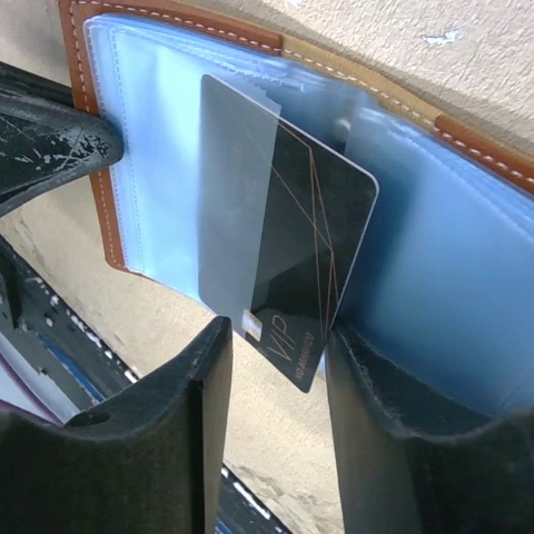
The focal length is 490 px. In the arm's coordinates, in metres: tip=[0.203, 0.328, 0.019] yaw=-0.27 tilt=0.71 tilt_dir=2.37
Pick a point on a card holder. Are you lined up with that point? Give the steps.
Card holder: at (494, 290)
Going straight down, the gripper lands at: (278, 324)
Gap right in the image ≈ 0.058 m
Gap up in the image ≈ 0.036 m
Image right, in the arm's axes = (cos(yaw), sin(yaw)) = (cos(-0.27), sin(-0.27)) = (0.964, -0.267)
Image up, in the arm's axes = (-sin(yaw), cos(yaw)) = (0.267, 0.964)
Move = gap right * image right + gap up * image up = 0.058 * (0.964, -0.267) + 0.036 * (0.267, 0.964) = (0.066, 0.019) m
New position = tip + move = (0.203, 0.328) + (0.066, 0.019) = (0.269, 0.347) m
Distance to move = sqrt(0.066^2 + 0.019^2) = 0.069 m
Lined up (within 0.02 m)? 0.069 >= 0.02, so no
